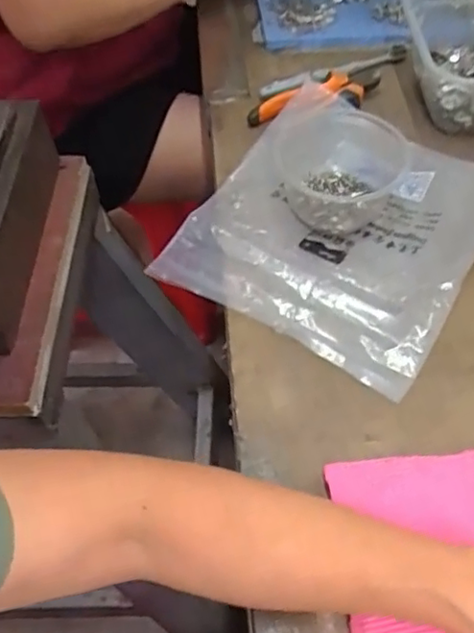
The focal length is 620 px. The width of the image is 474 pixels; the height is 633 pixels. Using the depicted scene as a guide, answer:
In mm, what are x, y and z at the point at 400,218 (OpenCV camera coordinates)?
(149, -89, 555)

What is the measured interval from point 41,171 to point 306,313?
0.315m

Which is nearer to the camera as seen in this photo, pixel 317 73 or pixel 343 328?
pixel 343 328

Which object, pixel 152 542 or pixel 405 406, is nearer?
pixel 152 542

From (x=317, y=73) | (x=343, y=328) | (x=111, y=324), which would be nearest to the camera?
(x=343, y=328)

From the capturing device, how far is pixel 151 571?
346 mm

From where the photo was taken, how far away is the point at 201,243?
0.542 metres

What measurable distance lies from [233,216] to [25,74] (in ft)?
1.387

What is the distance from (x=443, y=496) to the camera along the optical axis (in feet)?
1.299

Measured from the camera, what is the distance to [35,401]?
518 mm

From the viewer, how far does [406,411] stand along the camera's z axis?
1.450 feet

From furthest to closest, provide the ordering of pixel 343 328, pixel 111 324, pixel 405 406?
pixel 111 324
pixel 343 328
pixel 405 406

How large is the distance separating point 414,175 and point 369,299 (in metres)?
0.151

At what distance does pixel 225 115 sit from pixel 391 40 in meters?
0.217

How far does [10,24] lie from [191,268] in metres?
0.377

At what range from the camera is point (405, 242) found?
0.538 meters

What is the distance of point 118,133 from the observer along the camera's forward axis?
865 mm

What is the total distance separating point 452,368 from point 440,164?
0.709 ft

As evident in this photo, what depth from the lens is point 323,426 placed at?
1.448ft

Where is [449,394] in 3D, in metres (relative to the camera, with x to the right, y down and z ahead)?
(0.160, 0.058, 0.451)

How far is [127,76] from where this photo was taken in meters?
0.810

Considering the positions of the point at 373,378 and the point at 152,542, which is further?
the point at 373,378

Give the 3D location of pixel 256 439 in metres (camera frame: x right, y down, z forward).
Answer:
(0.014, 0.089, 0.440)
